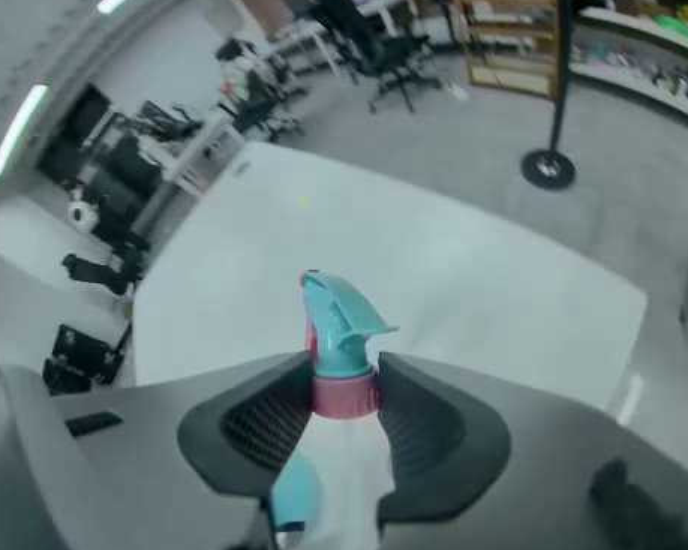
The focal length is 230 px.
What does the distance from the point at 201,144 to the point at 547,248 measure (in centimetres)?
174.7

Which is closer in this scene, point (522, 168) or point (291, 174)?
point (291, 174)

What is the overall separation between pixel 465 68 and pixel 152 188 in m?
5.499

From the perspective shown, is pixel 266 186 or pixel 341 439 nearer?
pixel 341 439

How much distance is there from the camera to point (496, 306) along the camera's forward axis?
0.548ft

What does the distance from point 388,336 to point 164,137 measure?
188.7cm

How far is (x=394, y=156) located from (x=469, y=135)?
0.521m

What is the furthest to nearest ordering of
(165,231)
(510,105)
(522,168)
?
(165,231) > (510,105) > (522,168)

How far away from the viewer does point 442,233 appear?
211 millimetres

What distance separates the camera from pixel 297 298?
0.887 feet

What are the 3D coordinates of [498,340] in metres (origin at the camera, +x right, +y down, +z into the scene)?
(0.121, 0.055, 0.158)

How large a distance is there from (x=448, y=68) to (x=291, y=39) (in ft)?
7.415

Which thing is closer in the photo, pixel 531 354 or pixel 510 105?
pixel 531 354

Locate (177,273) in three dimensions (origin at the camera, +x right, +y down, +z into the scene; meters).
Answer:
(-0.387, 0.006, 0.461)

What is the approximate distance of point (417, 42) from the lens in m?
1.143

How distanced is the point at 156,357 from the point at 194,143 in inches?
58.26

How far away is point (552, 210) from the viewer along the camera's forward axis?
809mm

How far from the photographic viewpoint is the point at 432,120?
136.2 cm

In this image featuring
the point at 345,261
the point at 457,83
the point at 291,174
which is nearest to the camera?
the point at 345,261

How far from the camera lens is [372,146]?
154.7 cm

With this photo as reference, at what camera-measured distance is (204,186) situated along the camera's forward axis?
224.7 cm

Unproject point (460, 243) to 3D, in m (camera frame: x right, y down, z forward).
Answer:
(0.111, -0.028, 0.199)

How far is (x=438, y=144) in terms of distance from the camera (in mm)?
1261
